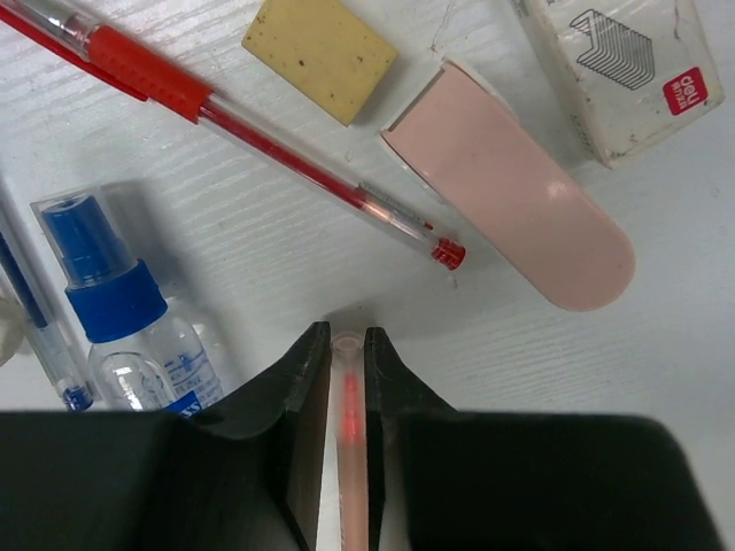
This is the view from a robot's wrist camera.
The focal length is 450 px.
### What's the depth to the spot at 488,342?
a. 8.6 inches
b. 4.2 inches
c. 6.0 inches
c

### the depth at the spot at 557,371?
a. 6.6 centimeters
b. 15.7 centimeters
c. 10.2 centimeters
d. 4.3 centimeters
b

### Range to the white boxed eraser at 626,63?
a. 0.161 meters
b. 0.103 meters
b

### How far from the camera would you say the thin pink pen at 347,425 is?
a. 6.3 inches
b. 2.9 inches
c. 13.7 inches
a

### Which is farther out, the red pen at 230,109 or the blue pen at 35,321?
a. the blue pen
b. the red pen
a

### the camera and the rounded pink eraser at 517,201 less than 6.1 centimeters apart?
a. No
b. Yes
a

